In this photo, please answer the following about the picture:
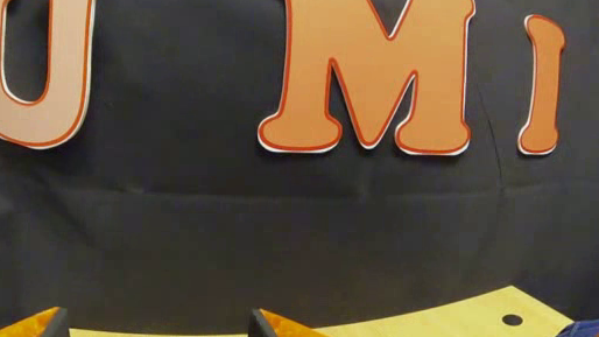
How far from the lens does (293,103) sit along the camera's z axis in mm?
512

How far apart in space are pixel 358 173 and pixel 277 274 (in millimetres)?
236

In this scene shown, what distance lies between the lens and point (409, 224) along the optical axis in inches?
25.84

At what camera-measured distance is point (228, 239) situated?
0.573m

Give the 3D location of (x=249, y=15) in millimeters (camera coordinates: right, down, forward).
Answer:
(-53, -230, 461)

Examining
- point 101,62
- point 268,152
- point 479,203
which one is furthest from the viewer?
point 479,203

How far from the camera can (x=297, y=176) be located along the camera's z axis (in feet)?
1.838

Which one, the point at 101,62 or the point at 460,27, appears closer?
the point at 101,62

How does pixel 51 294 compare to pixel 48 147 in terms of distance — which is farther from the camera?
pixel 51 294

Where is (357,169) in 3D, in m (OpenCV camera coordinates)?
(0.092, 0.003, 0.582)

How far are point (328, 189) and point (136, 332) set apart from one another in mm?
474

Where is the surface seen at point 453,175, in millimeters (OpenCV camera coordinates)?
(286, 16, 640)

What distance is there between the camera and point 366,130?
0.557 m

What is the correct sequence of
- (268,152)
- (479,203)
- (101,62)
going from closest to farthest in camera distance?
(101,62)
(268,152)
(479,203)

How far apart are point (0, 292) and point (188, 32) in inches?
24.95

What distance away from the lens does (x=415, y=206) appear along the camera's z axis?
0.644m

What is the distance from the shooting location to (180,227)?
0.544 m

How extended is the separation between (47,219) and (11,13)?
0.376 meters

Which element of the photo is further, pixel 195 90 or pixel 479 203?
pixel 479 203

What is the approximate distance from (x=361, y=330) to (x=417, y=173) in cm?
38.7

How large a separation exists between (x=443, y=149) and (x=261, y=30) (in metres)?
0.368

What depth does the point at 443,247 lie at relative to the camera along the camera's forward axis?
70.6cm

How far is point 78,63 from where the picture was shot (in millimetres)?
411
